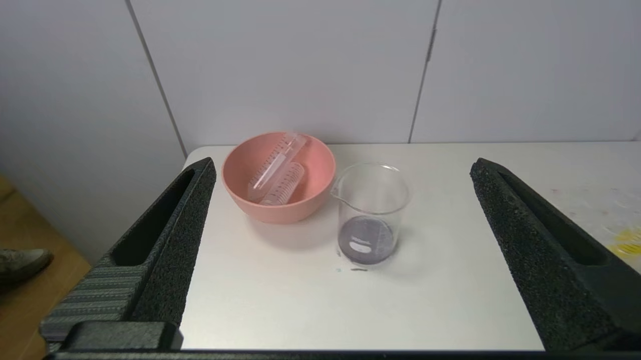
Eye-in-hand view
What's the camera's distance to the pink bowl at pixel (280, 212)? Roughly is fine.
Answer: around 40 cm
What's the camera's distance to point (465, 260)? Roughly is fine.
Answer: around 41 cm
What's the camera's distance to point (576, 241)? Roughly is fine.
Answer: around 8 cm
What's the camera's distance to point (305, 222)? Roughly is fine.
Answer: around 47 cm
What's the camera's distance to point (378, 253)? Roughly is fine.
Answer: around 39 cm
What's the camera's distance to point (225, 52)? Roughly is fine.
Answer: around 46 cm
